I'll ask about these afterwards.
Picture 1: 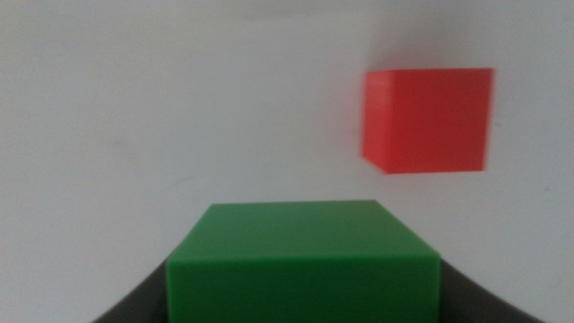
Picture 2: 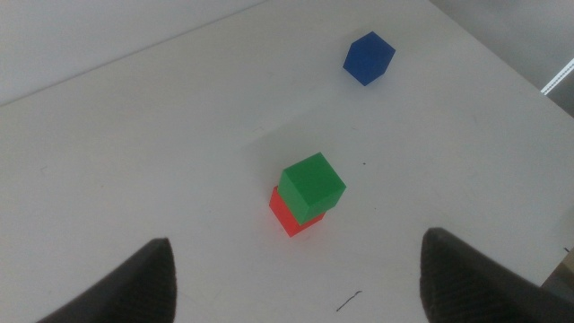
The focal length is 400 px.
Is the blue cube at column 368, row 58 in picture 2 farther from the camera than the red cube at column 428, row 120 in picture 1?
yes
